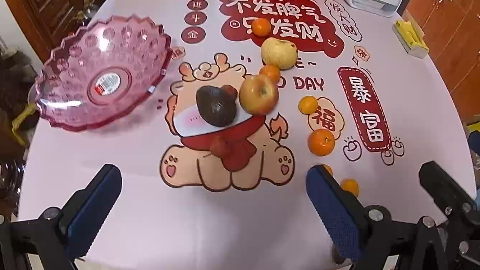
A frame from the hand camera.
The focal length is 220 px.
Along the camera's viewing axis, the dark avocado is 32.2 centimetres out.
The span of the pale pear from edge to edge is 7.3 centimetres.
From the lens, the red-yellow apple is about 33.1 centimetres away.
